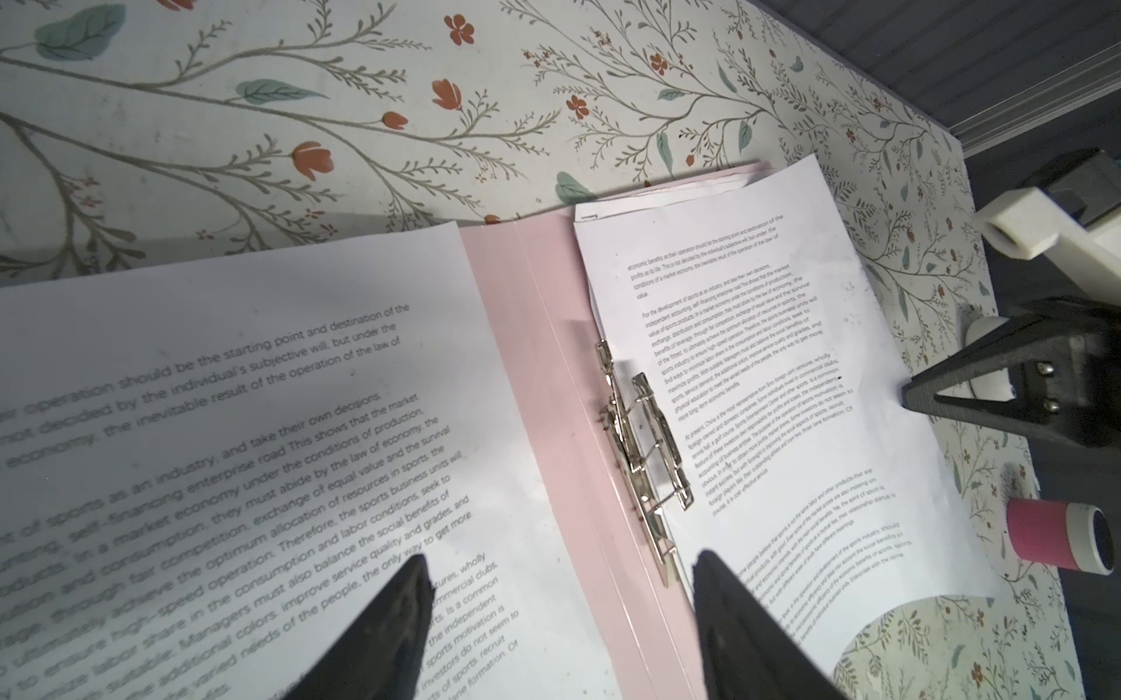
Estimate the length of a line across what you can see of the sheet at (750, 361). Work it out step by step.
True size: about 29.3 cm
Endpoints: (683, 202), (862, 625)
Size in the image = sqrt((862 - 683)^2 + (625 - 202)^2) = 459 px
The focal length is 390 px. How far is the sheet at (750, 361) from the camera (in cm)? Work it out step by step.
Distance from the camera = focal length * true size / size in the image = 390 * 29.3 / 459 = 24.9 cm
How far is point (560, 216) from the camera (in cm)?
21.8
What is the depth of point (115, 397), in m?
0.128
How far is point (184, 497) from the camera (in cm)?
13.1
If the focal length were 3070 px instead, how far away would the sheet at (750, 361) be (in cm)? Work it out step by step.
Distance from the camera = focal length * true size / size in the image = 3070 * 29.3 / 459 = 196.0 cm
